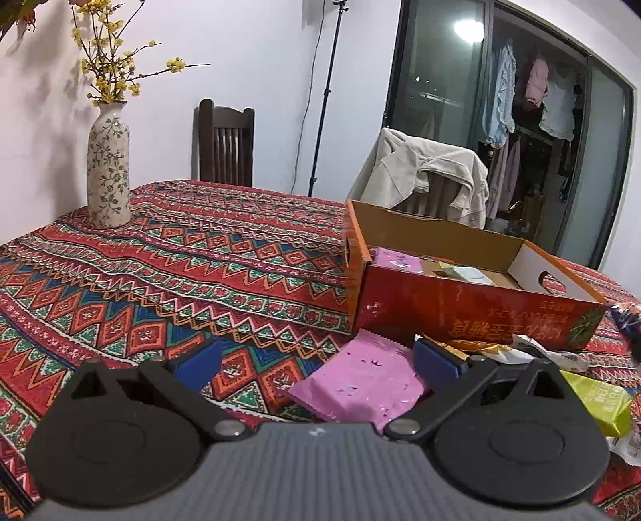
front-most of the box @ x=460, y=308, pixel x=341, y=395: pixel x=341, y=395
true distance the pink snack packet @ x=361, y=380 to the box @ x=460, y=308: 0.12 metres
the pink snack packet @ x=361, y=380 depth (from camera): 0.17 metres
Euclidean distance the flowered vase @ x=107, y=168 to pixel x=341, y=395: 0.42 metres
